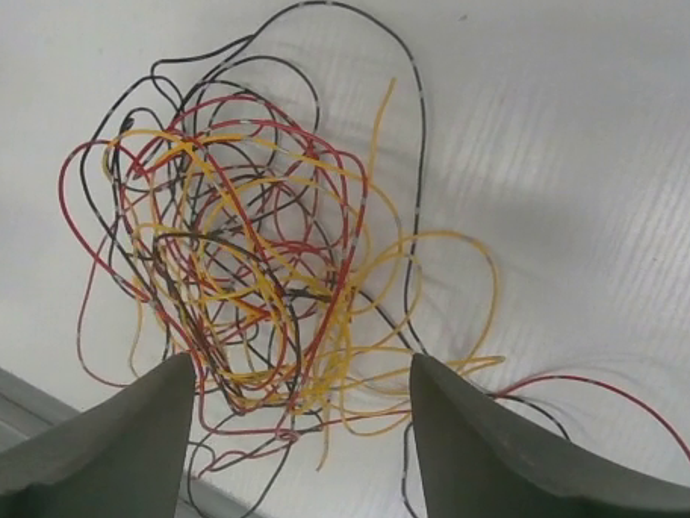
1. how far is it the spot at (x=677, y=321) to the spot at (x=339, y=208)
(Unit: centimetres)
14.5 cm
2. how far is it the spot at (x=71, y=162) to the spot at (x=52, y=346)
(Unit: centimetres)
11.4 cm
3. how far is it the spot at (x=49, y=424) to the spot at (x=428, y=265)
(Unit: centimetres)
27.1 cm
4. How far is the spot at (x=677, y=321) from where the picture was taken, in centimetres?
23.5 cm
